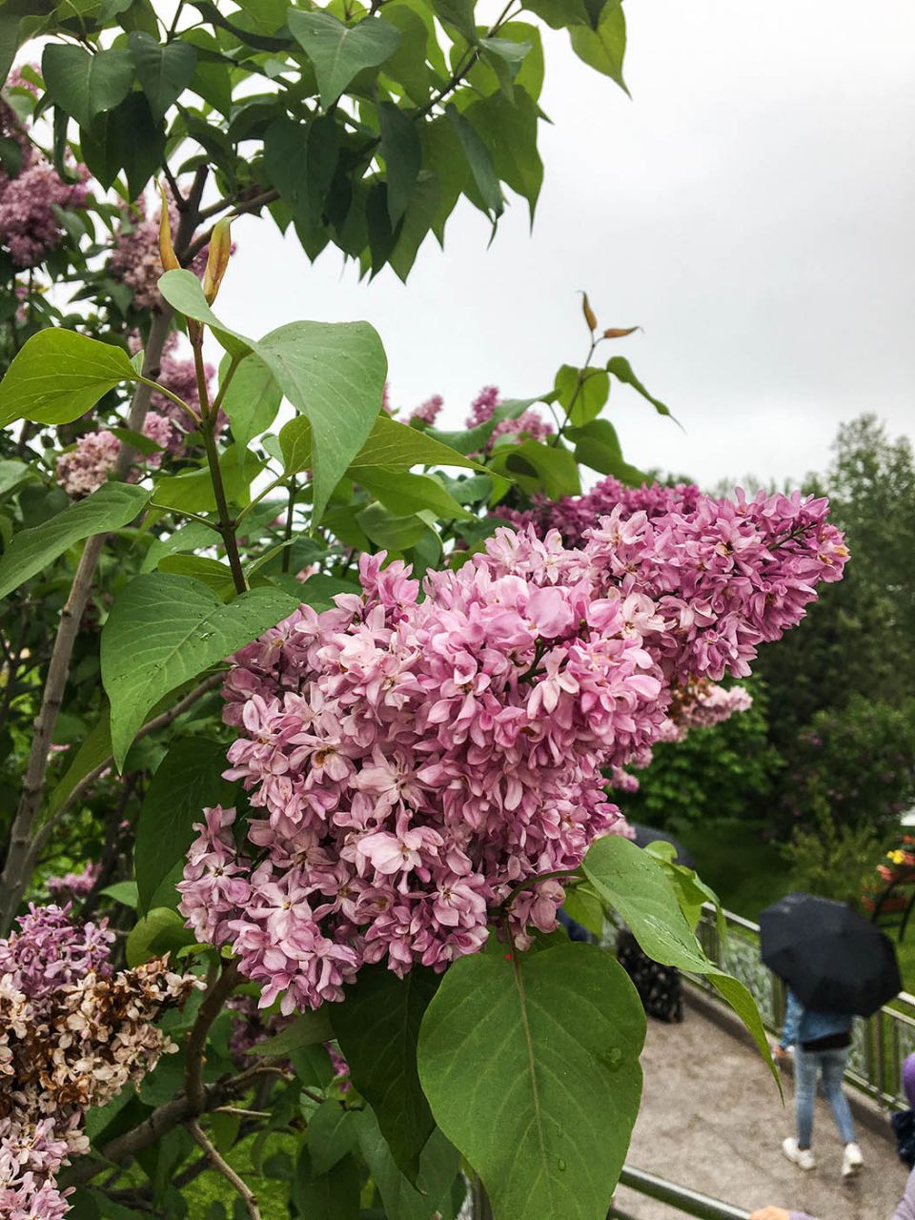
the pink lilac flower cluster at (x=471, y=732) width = 11.0 cm
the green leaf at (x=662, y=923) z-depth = 43.7 cm
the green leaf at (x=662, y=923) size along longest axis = 9.1 cm
